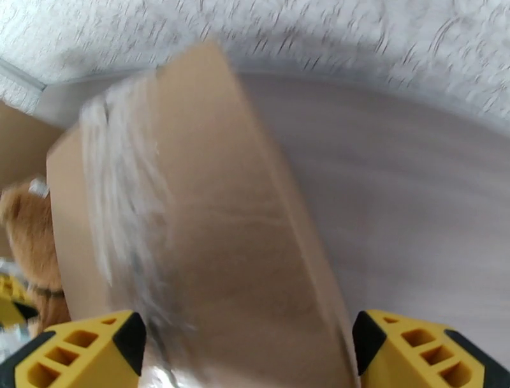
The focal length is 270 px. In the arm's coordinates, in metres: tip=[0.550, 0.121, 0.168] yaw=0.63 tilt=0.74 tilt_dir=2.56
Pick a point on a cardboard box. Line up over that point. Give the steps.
Cardboard box: at (266, 311)
Going straight down, the gripper lands at: (257, 327)
Offset right in the picture ≈ 0.006 m
Offset up in the picture ≈ 0.009 m
Picture right, in the arm's axes = (cos(yaw), sin(yaw)) = (cos(0.63), sin(0.63)) = (0.808, 0.589)
Picture up, in the arm's axes = (-sin(yaw), cos(yaw)) = (-0.589, 0.808)
Move = offset right × picture right + offset up × picture up = 0.006 × (0.808, 0.589) + 0.009 × (-0.589, 0.808) = (0.000, 0.011) m
Goal = tip + move = (0.550, 0.121) + (0.000, 0.011) = (0.550, 0.132) m
Distance to move = √(0.000² + 0.011²) = 0.011 m
Already lined up (within 0.02 m)? 0.011 < 0.02, so yes
